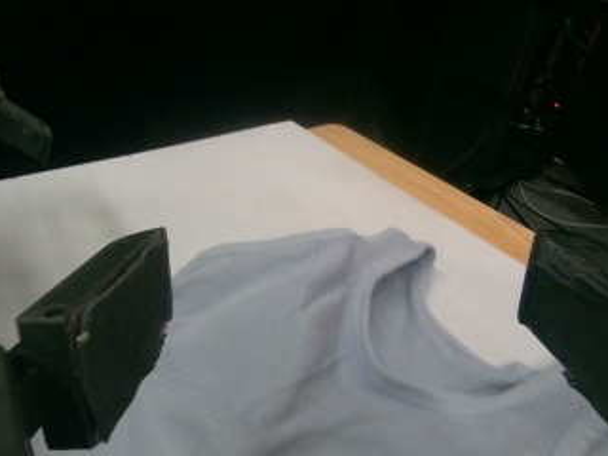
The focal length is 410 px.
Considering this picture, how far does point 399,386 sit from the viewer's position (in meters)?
0.257

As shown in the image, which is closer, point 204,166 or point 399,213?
point 399,213

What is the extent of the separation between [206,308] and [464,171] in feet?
4.634

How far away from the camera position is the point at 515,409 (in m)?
0.255

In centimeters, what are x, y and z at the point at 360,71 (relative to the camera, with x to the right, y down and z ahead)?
(18.4, -51.6, 135.7)

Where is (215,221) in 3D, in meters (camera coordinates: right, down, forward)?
(-0.090, -0.007, 0.422)

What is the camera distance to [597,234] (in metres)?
1.546

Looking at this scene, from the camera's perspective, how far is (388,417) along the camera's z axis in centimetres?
24.4

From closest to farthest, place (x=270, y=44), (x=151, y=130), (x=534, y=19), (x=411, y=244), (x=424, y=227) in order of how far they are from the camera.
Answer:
1. (x=411, y=244)
2. (x=424, y=227)
3. (x=151, y=130)
4. (x=270, y=44)
5. (x=534, y=19)

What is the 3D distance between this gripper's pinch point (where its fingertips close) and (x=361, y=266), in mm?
210

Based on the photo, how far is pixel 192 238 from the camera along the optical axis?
39.7cm

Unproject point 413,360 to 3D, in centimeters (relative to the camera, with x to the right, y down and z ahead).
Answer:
(7.9, 9.5, 29.7)

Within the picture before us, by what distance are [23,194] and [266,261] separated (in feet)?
1.005

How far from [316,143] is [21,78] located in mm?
495

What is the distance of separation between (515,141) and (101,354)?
190.4 centimetres

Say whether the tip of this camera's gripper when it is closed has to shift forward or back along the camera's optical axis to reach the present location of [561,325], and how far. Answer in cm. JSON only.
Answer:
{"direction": "back", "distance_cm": 3.2}

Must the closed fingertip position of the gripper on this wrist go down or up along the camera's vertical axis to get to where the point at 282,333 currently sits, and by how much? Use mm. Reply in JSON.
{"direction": "down", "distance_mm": 58}

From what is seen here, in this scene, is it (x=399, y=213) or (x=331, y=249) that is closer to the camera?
(x=331, y=249)

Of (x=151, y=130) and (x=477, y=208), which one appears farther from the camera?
(x=151, y=130)

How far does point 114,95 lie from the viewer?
77.6 cm

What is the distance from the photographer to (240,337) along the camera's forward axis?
0.262 m

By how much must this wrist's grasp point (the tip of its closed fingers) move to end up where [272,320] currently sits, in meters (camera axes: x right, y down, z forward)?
(-0.029, 0.051, 0.154)

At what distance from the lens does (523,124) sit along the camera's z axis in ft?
5.591

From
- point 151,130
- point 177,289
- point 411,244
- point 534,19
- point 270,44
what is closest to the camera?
point 177,289

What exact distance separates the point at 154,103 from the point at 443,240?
0.669m

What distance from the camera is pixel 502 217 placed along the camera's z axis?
0.501 meters

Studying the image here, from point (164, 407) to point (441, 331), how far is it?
209mm
